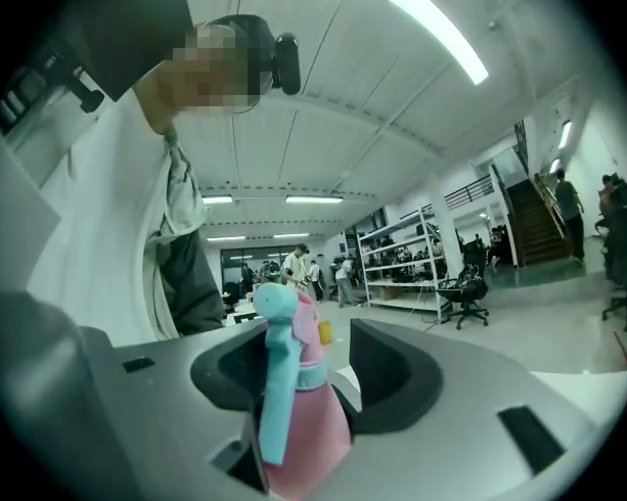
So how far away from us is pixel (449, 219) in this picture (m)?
2.223 m
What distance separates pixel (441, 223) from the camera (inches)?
93.1 in
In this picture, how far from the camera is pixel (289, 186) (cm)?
311.2 cm
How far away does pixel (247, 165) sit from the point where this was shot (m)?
2.297 m
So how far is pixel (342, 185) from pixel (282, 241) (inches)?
95.5 in
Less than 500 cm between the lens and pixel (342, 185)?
yes
